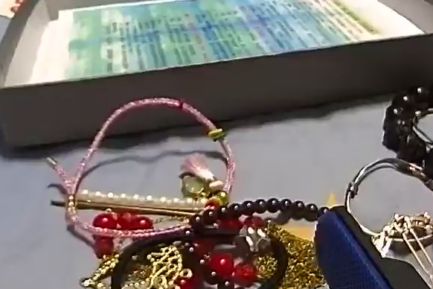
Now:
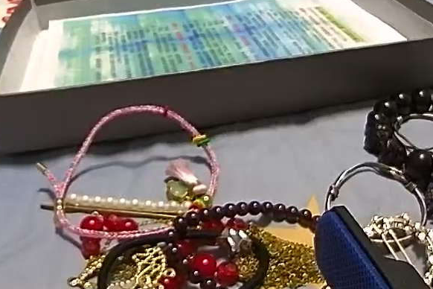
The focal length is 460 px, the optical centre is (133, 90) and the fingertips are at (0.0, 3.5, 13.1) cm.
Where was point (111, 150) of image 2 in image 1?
[124, 144]
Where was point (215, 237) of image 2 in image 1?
[232, 235]
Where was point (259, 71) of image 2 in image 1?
[274, 64]
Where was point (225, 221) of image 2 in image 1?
[242, 219]
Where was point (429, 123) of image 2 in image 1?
out of view
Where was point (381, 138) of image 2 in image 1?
[400, 134]
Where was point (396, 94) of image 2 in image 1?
[415, 89]
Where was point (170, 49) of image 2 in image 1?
[182, 40]
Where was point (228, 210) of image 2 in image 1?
[246, 207]
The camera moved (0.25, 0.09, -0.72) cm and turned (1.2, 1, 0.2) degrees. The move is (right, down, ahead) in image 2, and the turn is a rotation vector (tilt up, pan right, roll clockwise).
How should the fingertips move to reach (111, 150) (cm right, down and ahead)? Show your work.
In image 1: (124, 144)
Lens distortion: small
Corrected for the turn = (124, 144) rotated by (-1.2, -1, -0.2) degrees = (116, 154)
Shift in x = 116 − 111 = 5 px, too small to triangulate
Estimated depth ≈ 23.3 cm
Right of the camera = (x − centre x) × depth ÷ focal length = (111 − 133) × 23.3 ÷ 460 = -1.1 cm
Down from the camera = (y − centre y) × depth ÷ focal length = (150 − 90) × 23.3 ÷ 460 = 3.0 cm
From the fingertips = (right, down, depth) − fingertips = (-1.1, 3.0, 23.3) − (0.0, 3.5, 13.1) = (-1.1, -0.5, 10.2) cm
Between the fingers? no
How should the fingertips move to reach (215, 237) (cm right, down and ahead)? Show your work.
In image 1: (232, 235)
Lens distortion: too large to triangulate
Estimated depth ≈ 16.6 cm
Right of the camera ≈ 3.1 cm
Down from the camera ≈ 5.6 cm
From the fingertips = (right, down, depth) − fingertips = (3.1, 5.6, 16.6) − (0.0, 3.5, 13.1) = (3.1, 2.1, 3.5) cm
Between the fingers? no
